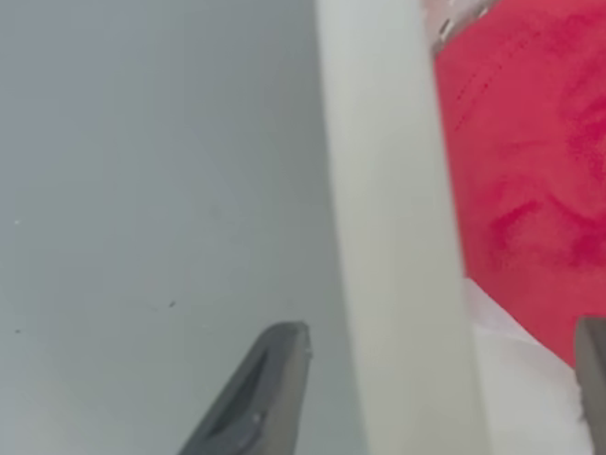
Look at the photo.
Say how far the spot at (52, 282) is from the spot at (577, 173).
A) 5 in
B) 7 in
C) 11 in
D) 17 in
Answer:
B
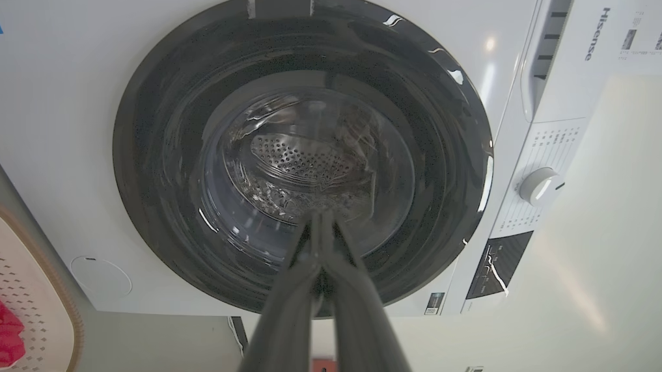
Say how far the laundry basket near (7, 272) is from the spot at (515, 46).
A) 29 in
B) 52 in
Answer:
A
